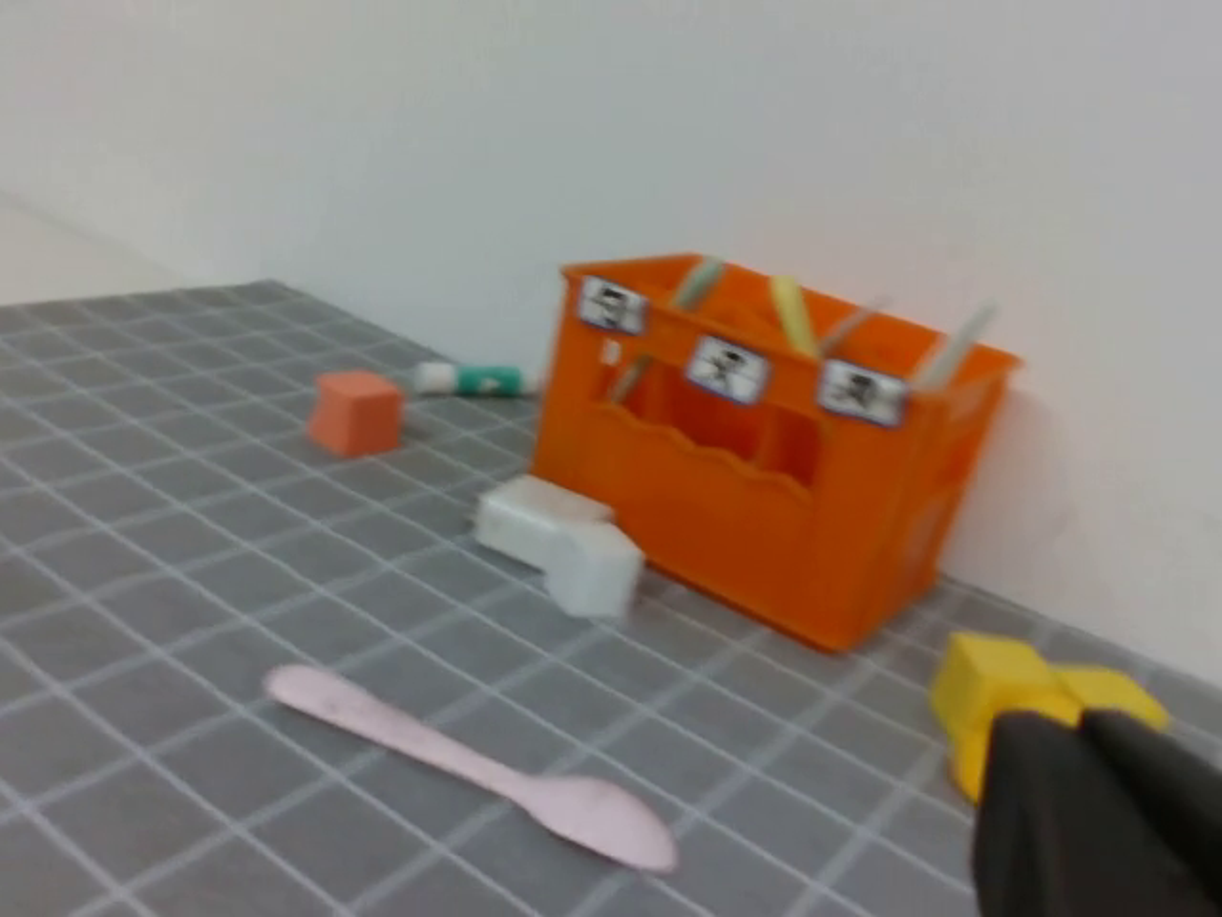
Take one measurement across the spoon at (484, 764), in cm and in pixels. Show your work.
True span ≈ 16.1 cm
Endpoints: (276, 670), (675, 850)
Span in the image = √((675 - 276)² + (850 - 670)²) = 438 px
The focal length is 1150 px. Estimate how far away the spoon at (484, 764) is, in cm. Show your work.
Distance = focal length · true span / span in the image = 1150 · 16.1 / 438 = 42.3 cm
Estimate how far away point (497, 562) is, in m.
0.553
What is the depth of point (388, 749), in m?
0.411
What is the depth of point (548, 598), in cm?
53.1
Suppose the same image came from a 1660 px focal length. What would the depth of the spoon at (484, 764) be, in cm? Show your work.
Distance = focal length · true span / span in the image = 1660 · 16.1 / 438 = 61.0 cm
